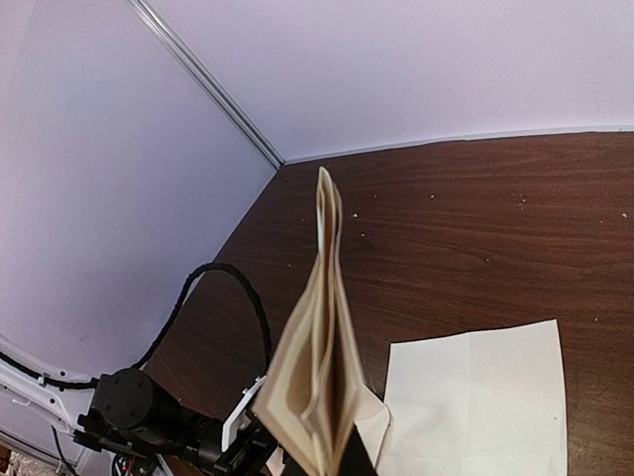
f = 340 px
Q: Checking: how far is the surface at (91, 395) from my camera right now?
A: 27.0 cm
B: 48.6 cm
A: A: 27.0 cm
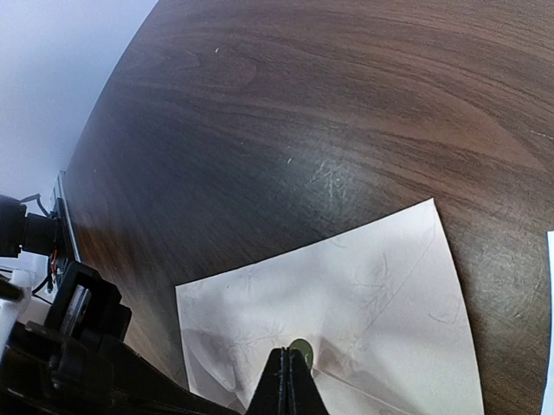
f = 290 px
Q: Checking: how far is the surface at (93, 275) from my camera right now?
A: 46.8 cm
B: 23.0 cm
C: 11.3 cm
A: C: 11.3 cm
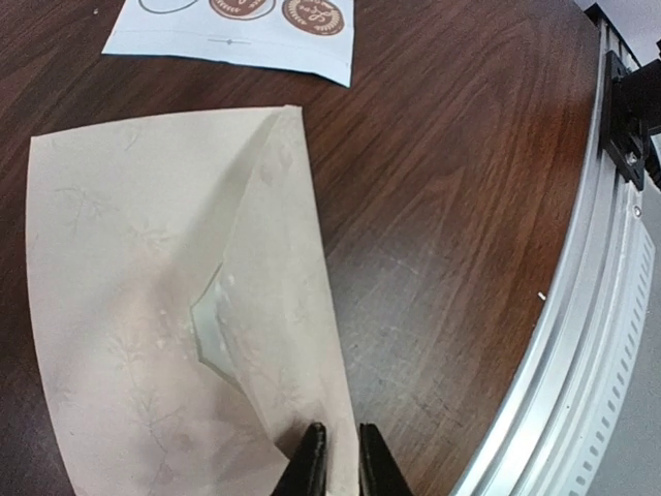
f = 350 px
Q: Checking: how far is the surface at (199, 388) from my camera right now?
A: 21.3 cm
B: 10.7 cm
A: B: 10.7 cm
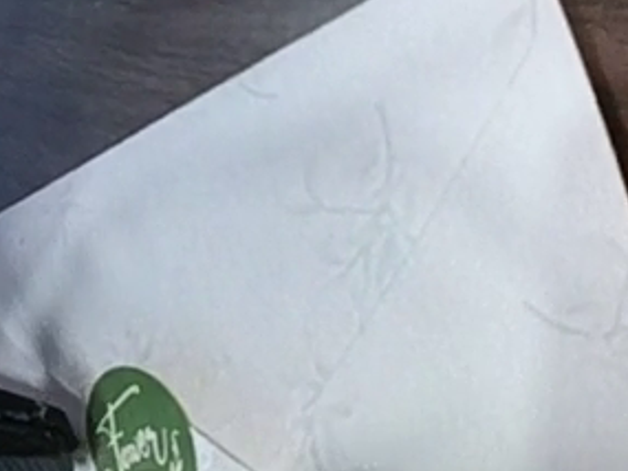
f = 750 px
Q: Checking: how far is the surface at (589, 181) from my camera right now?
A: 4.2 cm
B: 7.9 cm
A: B: 7.9 cm
